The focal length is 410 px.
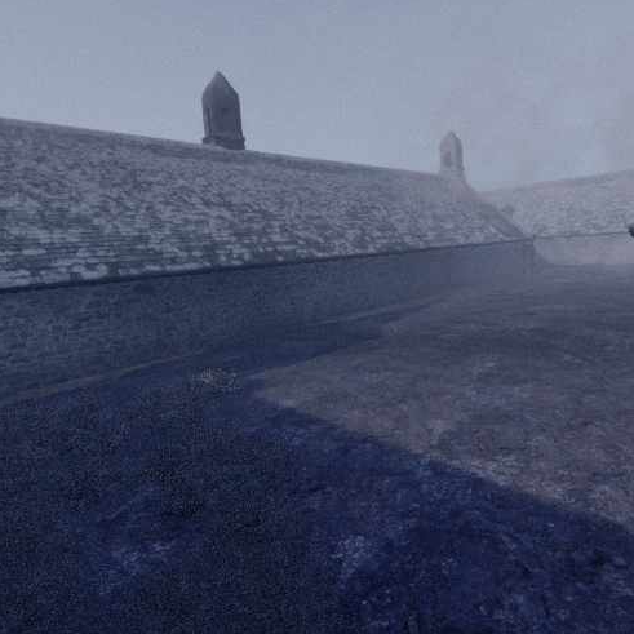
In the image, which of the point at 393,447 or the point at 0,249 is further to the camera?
the point at 0,249

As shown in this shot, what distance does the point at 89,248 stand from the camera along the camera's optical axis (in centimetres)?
1342

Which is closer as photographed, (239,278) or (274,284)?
(239,278)

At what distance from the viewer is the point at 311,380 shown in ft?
34.9

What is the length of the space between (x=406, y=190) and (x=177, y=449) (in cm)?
2644

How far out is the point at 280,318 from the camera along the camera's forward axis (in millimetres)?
17375

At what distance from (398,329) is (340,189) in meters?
12.4

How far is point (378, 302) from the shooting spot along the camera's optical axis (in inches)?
841

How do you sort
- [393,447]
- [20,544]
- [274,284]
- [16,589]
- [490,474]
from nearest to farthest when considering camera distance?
[16,589] → [20,544] → [490,474] → [393,447] → [274,284]

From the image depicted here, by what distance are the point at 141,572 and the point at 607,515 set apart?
5039 mm

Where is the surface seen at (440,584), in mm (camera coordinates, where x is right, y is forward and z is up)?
(1206, 4109, -2543)

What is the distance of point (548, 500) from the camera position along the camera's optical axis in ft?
16.7

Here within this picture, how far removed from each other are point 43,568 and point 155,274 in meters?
10.6

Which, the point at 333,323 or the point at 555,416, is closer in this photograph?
the point at 555,416

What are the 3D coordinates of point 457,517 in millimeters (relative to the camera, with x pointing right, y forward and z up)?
(1687, 5001, -2352)

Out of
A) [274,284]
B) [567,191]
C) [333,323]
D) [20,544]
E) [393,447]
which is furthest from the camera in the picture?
[567,191]

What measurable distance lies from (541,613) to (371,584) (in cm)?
152

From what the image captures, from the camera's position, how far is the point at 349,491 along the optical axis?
5773 mm

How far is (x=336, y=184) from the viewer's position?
2512 cm

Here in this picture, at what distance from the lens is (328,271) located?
1891cm

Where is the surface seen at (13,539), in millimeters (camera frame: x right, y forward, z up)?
(-3311, 5035, -2409)

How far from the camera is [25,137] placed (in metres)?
16.1

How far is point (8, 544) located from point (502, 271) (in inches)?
1250
